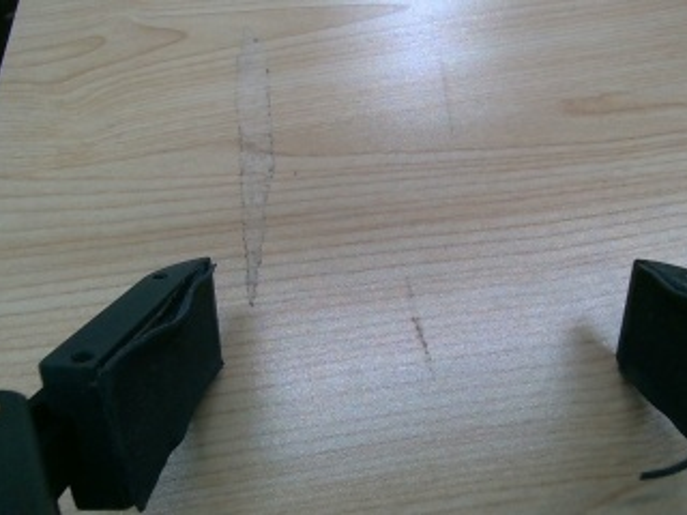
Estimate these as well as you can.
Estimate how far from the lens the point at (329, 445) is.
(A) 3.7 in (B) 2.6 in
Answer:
A
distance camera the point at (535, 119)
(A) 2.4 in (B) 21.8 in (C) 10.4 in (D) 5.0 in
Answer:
D
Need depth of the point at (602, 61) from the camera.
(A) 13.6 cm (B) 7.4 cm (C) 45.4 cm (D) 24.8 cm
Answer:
A
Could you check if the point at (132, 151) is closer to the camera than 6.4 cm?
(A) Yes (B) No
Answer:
B
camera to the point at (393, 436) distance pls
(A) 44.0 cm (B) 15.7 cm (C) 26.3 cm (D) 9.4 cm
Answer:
D
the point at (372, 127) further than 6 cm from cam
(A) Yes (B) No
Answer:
A
